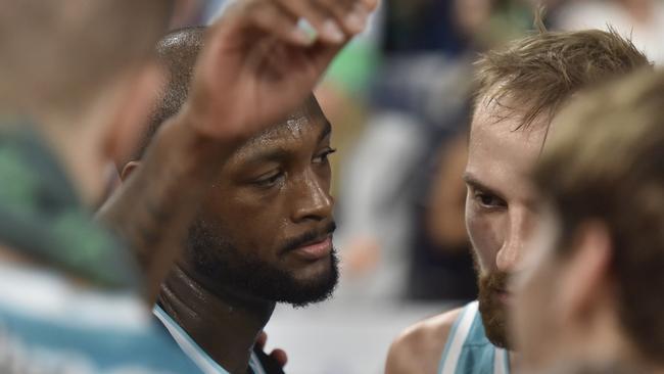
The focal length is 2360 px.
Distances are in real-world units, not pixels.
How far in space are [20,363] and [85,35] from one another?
1.13ft

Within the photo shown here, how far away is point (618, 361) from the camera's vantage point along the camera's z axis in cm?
236

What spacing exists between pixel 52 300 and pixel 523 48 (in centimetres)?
347

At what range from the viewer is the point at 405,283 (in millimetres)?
12672

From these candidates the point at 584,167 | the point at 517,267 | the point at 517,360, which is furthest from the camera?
the point at 517,360

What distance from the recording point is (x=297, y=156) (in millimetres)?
5324

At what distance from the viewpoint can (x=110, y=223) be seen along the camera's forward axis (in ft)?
11.5

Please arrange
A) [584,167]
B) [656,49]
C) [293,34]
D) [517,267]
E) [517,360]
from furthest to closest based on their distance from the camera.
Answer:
[656,49]
[517,360]
[517,267]
[293,34]
[584,167]

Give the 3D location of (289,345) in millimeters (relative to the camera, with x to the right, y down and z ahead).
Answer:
(-222, 831, 12375)

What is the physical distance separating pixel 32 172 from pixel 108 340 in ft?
0.60

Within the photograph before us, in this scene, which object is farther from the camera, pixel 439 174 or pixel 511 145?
pixel 439 174

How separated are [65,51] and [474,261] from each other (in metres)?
3.40

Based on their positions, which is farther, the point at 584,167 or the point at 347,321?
the point at 347,321

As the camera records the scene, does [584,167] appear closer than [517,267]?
Yes

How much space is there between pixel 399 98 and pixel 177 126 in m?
9.58

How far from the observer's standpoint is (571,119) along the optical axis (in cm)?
254

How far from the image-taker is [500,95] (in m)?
5.37

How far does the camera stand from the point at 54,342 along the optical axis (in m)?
2.07

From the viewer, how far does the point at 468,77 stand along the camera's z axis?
482 inches

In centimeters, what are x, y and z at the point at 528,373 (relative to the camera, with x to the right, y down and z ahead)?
(21, 20, 251)

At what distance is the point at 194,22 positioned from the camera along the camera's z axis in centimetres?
1264

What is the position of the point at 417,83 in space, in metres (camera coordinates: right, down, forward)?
(0.46, -0.57, 12.88)

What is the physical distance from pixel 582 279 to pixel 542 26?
342cm
